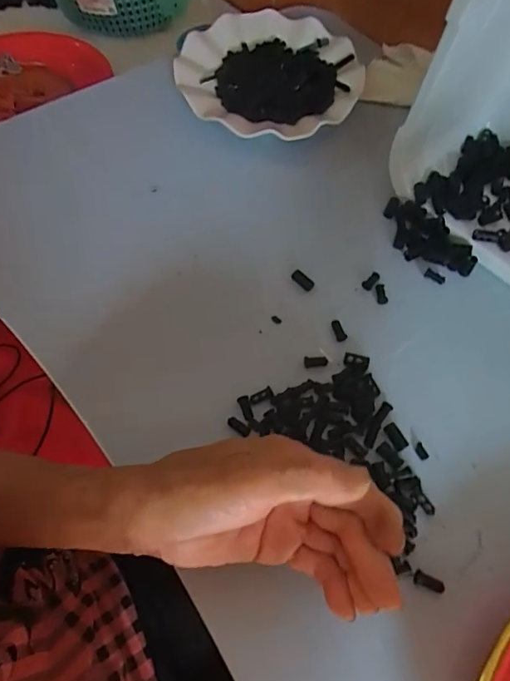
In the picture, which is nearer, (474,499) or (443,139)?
(474,499)

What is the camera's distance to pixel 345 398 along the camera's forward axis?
1.055 ft

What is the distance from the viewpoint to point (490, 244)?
36.7 cm

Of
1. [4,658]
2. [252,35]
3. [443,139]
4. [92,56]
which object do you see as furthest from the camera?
[92,56]

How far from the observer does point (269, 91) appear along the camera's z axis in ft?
1.447

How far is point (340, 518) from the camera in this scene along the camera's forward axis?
0.798 feet

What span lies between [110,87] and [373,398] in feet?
1.232

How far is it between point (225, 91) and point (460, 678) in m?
0.482

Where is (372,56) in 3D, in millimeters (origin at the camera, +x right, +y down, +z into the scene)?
(126, -303, 489)

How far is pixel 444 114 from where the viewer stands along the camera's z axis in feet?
1.224

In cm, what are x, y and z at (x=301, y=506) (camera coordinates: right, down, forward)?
(2.4, 8.8, 24.7)

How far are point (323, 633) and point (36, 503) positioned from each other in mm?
174

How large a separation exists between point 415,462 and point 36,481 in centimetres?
23.0

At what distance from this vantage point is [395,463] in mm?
301

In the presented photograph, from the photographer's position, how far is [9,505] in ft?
0.875

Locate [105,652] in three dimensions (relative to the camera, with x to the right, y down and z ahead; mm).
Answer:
(-107, 223, 339)

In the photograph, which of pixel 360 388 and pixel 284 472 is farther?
pixel 360 388

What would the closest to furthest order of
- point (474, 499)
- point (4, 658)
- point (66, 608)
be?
1. point (4, 658)
2. point (474, 499)
3. point (66, 608)

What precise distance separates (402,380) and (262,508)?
0.531 feet

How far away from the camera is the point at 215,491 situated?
0.702 feet

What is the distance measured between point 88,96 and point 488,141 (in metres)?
0.378

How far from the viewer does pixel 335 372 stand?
332 millimetres

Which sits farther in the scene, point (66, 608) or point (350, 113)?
point (350, 113)
